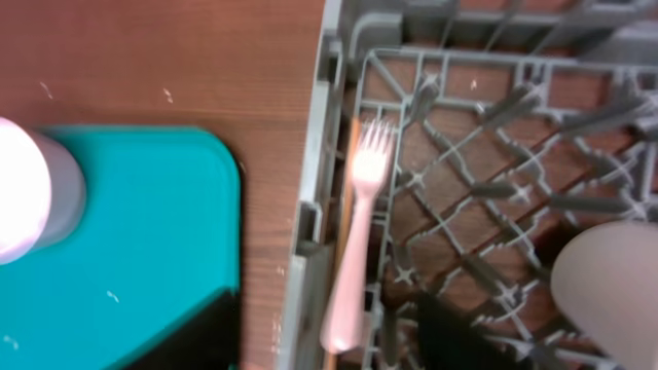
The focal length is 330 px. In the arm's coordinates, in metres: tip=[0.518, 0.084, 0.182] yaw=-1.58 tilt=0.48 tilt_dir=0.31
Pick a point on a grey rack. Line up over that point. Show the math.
Grey rack: pixel (604, 34)
Going straight down, the gripper lands at: (359, 238)
Error right in the image ≈ 0.146 m
Error up in the image ≈ 0.128 m
Image right, in the arm's axes = (cos(yaw), sin(yaw)) = (cos(-1.58), sin(-1.58)) = (-0.009, -1.000)
Image up, in the arm's axes = (-sin(yaw), cos(yaw)) = (1.000, -0.009)
Move = error right · image right + error up · image up = 0.146 · (-0.009, -1.000) + 0.128 · (1.000, -0.009) = (0.127, -0.147) m
Target = tip + move = (0.518, 0.084) + (0.127, -0.147) = (0.645, -0.063) m
Length of the move = √(0.127² + (-0.147)²) = 0.194 m
Lined up before moving (within 0.02 m)? 0.194 ≥ 0.02, so no
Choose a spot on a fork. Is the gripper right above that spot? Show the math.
Fork: pixel (343, 315)
Going straight down, the gripper lands at: (359, 238)
Error right in the image ≈ -0.011 m
Error up in the image ≈ -0.054 m
Image right, in the arm's axes = (cos(yaw), sin(yaw)) = (cos(-1.58), sin(-1.58)) = (-0.009, -1.000)
Image up, in the arm's axes = (-sin(yaw), cos(yaw)) = (1.000, -0.009)
Move = error right · image right + error up · image up = -0.011 · (-0.009, -1.000) + (-0.054) · (1.000, -0.009) = (-0.054, 0.011) m
Target = tip + move = (0.518, 0.084) + (-0.054, 0.011) = (0.464, 0.095) m
Length of the move = √((-0.054)² + 0.011²) = 0.055 m
Lined up (within 0.02 m)? 0.055 ≥ 0.02, so no
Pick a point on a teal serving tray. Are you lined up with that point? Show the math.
Teal serving tray: pixel (104, 291)
Going straight down, the gripper lands at: (359, 238)
Error right in the image ≈ -0.248 m
Error up in the image ≈ -0.065 m
Image right, in the arm's axes = (cos(yaw), sin(yaw)) = (cos(-1.58), sin(-1.58)) = (-0.009, -1.000)
Image up, in the arm's axes = (-sin(yaw), cos(yaw)) = (1.000, -0.009)
Move = error right · image right + error up · image up = -0.248 · (-0.009, -1.000) + (-0.065) · (1.000, -0.009) = (-0.063, 0.249) m
Target = tip + move = (0.518, 0.084) + (-0.063, 0.249) = (0.455, 0.333) m
Length of the move = √((-0.063)² + 0.249²) = 0.257 m
Lined up (within 0.02 m)? 0.257 ≥ 0.02, so no
